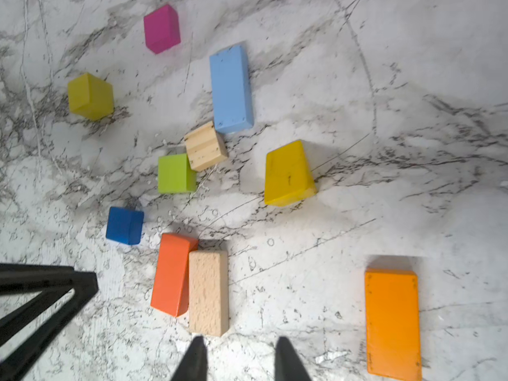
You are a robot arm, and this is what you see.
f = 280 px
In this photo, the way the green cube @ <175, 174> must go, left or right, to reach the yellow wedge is right.
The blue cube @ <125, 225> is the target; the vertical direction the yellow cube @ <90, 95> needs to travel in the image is down.
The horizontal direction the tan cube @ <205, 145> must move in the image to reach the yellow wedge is right.
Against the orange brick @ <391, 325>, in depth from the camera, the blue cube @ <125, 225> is farther.
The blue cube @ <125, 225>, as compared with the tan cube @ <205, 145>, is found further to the left in the image.
